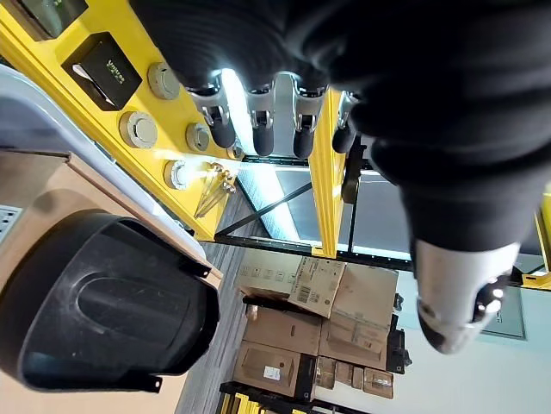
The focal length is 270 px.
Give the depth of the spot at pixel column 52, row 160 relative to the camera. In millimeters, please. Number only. 213
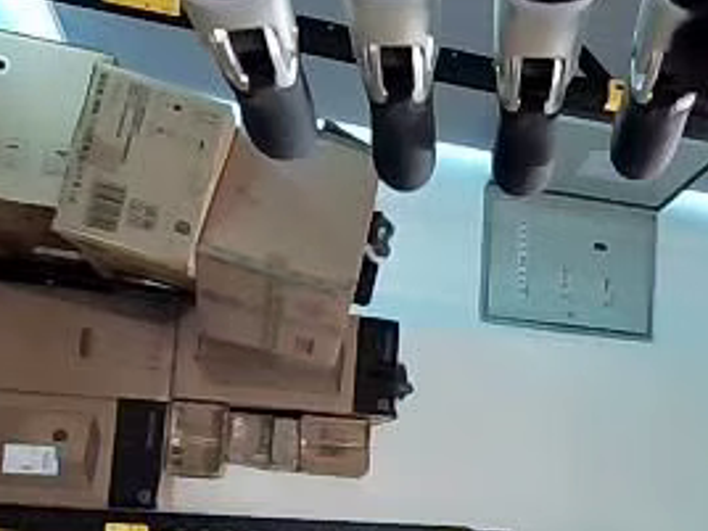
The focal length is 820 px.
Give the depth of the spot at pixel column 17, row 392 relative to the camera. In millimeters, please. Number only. 1973
